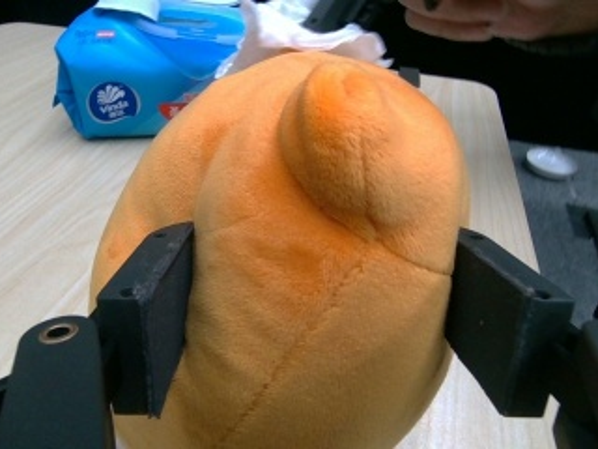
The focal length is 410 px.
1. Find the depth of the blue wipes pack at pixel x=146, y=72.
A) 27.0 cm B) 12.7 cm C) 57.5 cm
A
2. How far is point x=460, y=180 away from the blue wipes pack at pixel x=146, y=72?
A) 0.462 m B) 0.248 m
B
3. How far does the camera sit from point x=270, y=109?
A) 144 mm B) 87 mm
B
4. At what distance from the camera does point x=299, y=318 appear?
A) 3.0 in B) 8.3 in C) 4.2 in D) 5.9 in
A
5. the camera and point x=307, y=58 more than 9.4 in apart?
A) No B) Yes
A
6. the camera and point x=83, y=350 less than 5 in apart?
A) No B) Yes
B
